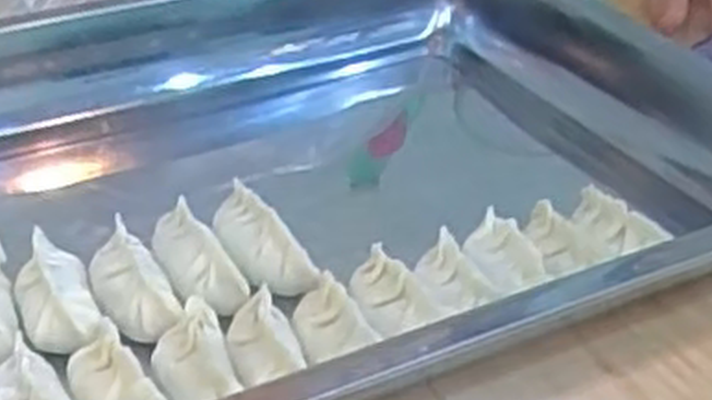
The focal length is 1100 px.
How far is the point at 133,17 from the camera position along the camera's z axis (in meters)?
0.536

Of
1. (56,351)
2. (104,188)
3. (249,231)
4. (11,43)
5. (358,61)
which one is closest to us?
(56,351)

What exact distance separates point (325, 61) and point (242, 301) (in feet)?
0.685

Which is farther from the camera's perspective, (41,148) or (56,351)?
(41,148)

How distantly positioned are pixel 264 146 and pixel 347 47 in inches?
3.01

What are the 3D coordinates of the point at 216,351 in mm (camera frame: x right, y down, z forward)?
(-46, 50, 361)

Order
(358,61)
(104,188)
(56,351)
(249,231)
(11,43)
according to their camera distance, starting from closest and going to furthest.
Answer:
(56,351) < (249,231) < (11,43) < (358,61) < (104,188)

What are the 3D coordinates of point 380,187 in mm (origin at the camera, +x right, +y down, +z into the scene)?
(17, -9, 762)

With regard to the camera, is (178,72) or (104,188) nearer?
(178,72)

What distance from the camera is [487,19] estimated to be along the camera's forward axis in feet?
1.932

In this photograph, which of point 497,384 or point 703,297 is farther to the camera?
point 703,297

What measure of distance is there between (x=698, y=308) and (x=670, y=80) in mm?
123

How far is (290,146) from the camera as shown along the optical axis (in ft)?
2.018

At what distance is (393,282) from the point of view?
39.1cm

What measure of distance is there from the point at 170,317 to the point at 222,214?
0.213 ft

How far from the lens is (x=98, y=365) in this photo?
350mm

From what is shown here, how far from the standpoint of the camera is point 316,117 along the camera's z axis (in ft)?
1.991

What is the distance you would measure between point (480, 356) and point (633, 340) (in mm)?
59

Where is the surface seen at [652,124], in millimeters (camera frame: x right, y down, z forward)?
(135, -34, 507)

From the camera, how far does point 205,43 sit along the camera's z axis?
533mm

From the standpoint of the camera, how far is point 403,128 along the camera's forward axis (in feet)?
2.405

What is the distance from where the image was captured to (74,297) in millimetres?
379

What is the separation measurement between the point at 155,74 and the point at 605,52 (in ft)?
0.706
